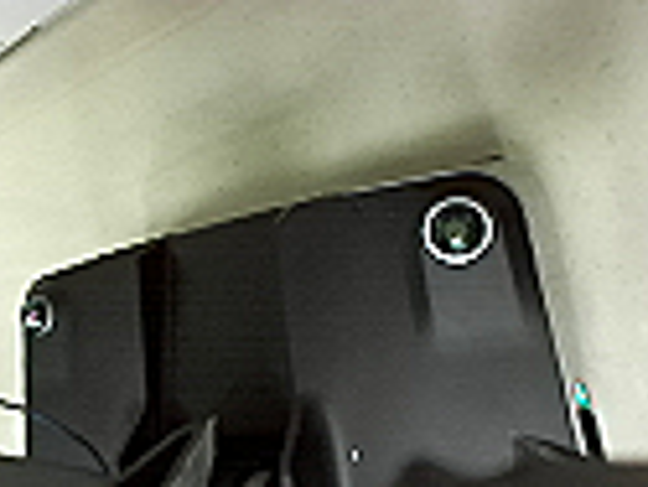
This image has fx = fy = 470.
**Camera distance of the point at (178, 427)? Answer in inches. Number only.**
20.7

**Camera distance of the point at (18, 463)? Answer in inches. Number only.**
7.7

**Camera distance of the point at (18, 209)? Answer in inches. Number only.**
41.3

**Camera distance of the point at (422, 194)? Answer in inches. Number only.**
16.4

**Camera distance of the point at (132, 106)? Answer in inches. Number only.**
35.6

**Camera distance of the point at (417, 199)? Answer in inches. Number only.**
16.4

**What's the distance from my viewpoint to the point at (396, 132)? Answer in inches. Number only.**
28.1

